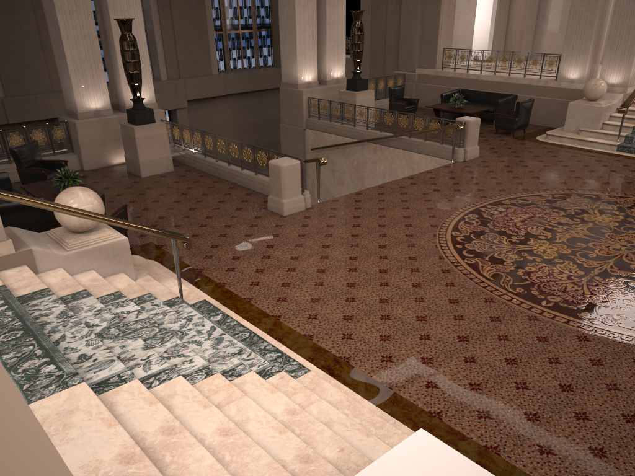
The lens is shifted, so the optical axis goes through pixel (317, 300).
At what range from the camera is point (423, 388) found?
15.8 feet

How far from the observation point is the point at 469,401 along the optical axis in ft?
15.2

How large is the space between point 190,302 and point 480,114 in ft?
36.8

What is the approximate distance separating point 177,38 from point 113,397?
18229mm

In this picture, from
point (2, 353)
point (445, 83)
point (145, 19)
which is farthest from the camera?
point (145, 19)

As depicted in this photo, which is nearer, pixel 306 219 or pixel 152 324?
pixel 152 324

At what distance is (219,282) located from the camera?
6.69m

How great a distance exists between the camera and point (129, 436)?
295cm

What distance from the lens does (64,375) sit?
3439 mm

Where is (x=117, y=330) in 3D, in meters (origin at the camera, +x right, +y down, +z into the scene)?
(-1.61, 0.24, 4.41)

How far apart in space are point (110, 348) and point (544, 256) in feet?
18.3

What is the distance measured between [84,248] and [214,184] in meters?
5.01

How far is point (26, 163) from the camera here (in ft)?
32.2

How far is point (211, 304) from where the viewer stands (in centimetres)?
591

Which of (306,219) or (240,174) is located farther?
(240,174)

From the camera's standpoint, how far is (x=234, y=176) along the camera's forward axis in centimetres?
1032

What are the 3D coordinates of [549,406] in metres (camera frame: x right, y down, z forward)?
(1.93, 0.89, 4.56)

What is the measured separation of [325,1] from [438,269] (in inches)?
408

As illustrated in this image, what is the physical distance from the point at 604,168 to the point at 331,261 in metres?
6.87

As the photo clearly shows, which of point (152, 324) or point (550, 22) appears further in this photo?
point (550, 22)

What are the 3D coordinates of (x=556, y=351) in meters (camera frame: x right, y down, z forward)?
(2.31, 0.49, 5.28)

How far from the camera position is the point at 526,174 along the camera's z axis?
10.5 m

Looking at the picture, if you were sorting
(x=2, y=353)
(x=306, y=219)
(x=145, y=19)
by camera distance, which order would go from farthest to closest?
(x=145, y=19) → (x=306, y=219) → (x=2, y=353)
